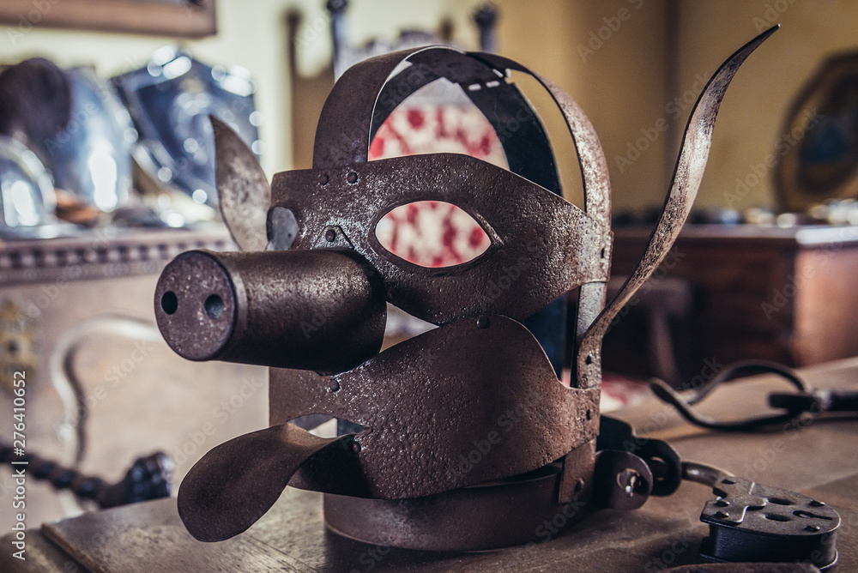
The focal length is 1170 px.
the metal ear seen at x=672, y=202 max extent ... 24.4 centimeters
distance from the metal ear seen at x=672, y=202 to the rusty metal mask seen at x=451, y=377 ... 16.7 centimeters
